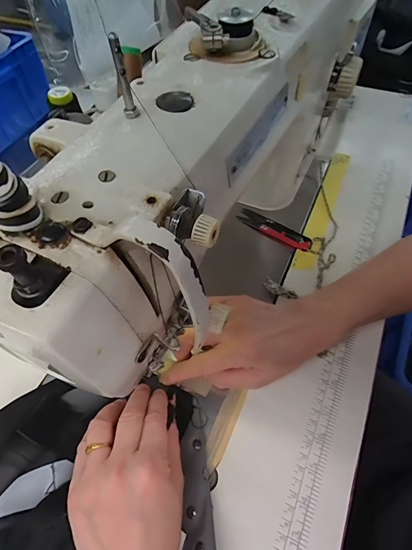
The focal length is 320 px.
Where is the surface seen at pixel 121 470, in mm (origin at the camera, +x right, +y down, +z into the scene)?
(-57, 132, 219)

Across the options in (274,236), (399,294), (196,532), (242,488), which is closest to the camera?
(196,532)

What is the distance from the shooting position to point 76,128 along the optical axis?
18.3 centimetres

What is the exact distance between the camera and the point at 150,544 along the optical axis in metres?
0.208

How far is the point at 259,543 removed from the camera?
250mm

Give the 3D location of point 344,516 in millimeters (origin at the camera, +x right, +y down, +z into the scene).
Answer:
(109, 190, 253)

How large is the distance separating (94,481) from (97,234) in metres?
0.183

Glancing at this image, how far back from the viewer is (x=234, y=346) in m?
0.277

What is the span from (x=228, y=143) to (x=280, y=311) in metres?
0.178

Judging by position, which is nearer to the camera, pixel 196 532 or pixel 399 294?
pixel 196 532

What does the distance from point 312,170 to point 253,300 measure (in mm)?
266

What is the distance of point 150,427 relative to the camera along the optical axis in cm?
24.9

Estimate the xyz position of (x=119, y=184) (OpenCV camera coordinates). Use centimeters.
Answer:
(-4.0, -4.2, 14.9)

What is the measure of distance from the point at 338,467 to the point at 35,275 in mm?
286

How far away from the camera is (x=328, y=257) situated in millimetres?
385

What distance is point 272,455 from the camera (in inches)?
11.11

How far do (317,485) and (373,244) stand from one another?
27.8 centimetres

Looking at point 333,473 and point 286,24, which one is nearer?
point 286,24

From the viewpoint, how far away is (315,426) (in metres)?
0.293

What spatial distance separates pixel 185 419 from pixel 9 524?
141mm

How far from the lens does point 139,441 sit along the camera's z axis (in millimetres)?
239

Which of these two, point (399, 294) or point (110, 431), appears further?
point (399, 294)

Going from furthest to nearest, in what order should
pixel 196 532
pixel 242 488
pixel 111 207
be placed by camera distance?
pixel 242 488
pixel 196 532
pixel 111 207
